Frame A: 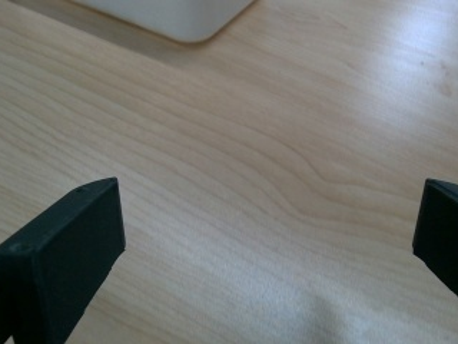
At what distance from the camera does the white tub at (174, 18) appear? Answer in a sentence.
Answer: Seen from the camera, the white tub at (174, 18) lies at a depth of 8.2 inches.
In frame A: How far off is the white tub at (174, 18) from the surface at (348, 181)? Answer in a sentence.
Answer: Taking depth into account, the surface at (348, 181) and the white tub at (174, 18) are 6.1 inches apart.
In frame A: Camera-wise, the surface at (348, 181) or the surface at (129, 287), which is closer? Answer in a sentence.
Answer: In the comparison between the surface at (348, 181) and the surface at (129, 287), the closer to the camera is the surface at (129, 287).
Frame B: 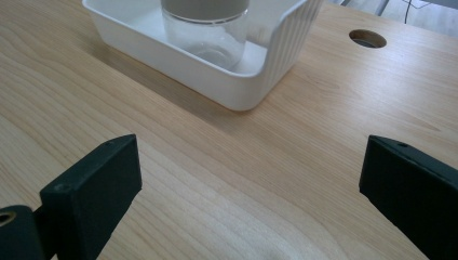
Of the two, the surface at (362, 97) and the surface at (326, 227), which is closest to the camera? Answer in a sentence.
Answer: In this photo, of the surface at (362, 97) and the surface at (326, 227), the one closer to the camera is the surface at (326, 227).
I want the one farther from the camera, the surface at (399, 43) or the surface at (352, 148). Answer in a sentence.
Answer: Between the surface at (399, 43) and the surface at (352, 148), the object deeper in the scene is the surface at (399, 43).
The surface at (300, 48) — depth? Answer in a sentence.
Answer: Relative to the camera, the surface at (300, 48) sits at a depth of 9.8 inches.
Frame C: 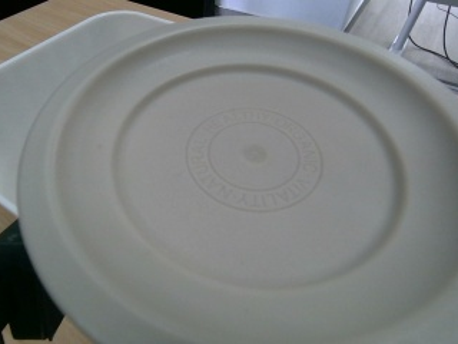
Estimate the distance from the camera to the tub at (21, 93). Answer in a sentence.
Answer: In camera coordinates, the tub at (21, 93) has a depth of 6.9 inches.
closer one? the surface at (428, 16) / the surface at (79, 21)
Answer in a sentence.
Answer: Of the surface at (428, 16) and the surface at (79, 21), the lower depth value goes to the surface at (79, 21).
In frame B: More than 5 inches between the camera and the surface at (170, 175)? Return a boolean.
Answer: True
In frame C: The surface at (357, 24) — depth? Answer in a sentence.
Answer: The surface at (357, 24) lies at roughly 71.3 inches from the camera.
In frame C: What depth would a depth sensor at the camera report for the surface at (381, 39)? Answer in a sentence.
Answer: The depth at the surface at (381, 39) is 67.3 inches.
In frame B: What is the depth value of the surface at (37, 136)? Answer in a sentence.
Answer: The camera's distance to the surface at (37, 136) comes out to 7.8 inches.
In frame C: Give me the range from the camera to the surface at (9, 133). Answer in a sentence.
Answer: The camera's distance to the surface at (9, 133) comes out to 7.0 inches.
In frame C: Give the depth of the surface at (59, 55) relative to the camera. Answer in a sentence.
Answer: The range from the camera to the surface at (59, 55) is 7.5 inches.
